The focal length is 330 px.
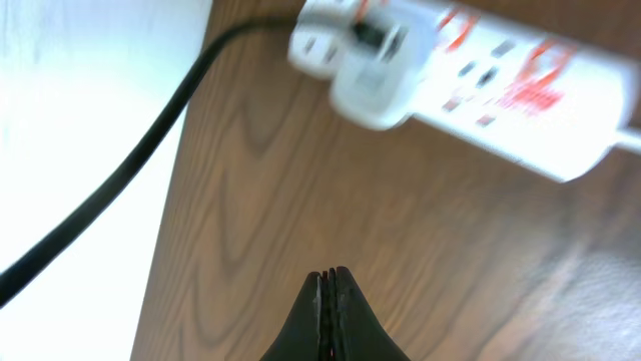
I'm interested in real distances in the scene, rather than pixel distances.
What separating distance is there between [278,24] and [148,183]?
8.05 inches

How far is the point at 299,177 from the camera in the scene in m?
0.28

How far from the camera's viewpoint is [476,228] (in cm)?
23.0

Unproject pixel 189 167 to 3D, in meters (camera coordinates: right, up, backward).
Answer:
(-0.133, 0.011, -0.340)

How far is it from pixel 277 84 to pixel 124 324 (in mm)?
358

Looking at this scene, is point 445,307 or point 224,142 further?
point 224,142

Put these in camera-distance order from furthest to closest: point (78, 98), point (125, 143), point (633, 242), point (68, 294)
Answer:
1. point (68, 294)
2. point (125, 143)
3. point (78, 98)
4. point (633, 242)

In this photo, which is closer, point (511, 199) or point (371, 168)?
point (511, 199)

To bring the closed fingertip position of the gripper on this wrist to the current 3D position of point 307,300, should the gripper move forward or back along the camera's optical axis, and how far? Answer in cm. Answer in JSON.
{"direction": "back", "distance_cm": 1.9}

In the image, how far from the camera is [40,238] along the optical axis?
26.3 centimetres

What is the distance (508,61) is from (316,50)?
12.1 centimetres

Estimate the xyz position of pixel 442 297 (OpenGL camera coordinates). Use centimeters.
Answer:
(9.6, -9.1, -24.8)

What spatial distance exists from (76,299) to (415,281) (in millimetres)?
327

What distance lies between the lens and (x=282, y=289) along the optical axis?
12.27 inches

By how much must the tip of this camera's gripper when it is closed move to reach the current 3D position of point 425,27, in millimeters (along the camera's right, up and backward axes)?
(60, 118, -83)

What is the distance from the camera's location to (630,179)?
18.9 centimetres

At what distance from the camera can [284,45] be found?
27.2cm

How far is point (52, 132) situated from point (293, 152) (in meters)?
0.18

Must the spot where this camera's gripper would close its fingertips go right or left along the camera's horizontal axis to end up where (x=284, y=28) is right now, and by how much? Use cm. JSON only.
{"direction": "left", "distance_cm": 2.7}

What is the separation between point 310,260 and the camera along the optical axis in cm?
29.3

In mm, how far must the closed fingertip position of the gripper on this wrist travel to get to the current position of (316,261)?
200

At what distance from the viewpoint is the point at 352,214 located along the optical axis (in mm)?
270

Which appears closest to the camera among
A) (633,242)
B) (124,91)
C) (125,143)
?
(633,242)

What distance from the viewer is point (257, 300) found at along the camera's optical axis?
1.075ft

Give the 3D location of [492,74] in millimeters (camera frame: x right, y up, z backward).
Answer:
(102, 61, -189)

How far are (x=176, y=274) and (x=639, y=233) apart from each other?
40.5cm

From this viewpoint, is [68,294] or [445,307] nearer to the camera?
[445,307]
